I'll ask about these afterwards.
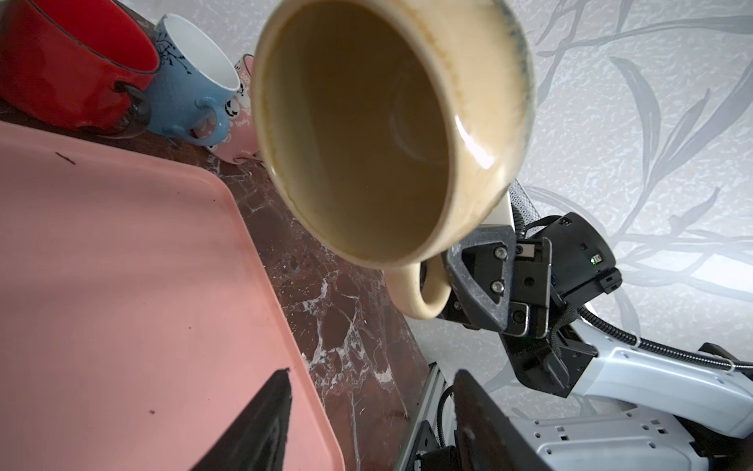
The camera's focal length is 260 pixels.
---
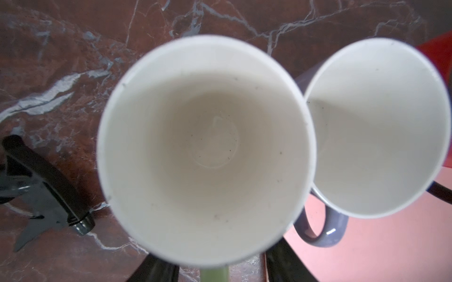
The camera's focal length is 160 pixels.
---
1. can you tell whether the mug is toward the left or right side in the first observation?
left
